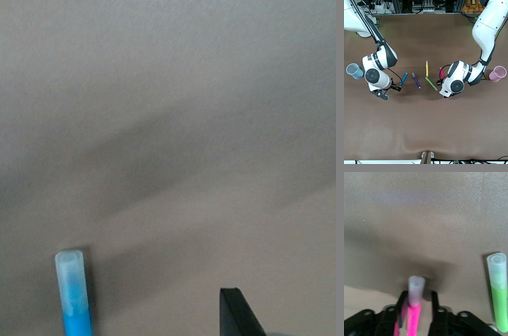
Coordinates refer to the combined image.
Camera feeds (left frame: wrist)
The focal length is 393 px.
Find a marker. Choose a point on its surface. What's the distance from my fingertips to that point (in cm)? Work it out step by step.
Where the fingertips would meet: pixel (105, 296), depth ≈ 16.4 cm
Marker: pixel (78, 325), depth ≈ 22.7 cm
Ahead = object depth − fingertip depth = 22.7 − 16.4 = 6.3 cm
Right of the fingertips ≈ -2.0 cm
Down from the fingertips ≈ 4.0 cm
Total distance = √(ahead² + right² + down²) = √(6.3² + (-2.0)² + 4.0²) = 7.7 cm
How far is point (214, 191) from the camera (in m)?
0.22
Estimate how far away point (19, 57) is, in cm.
19.1
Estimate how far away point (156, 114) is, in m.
0.20
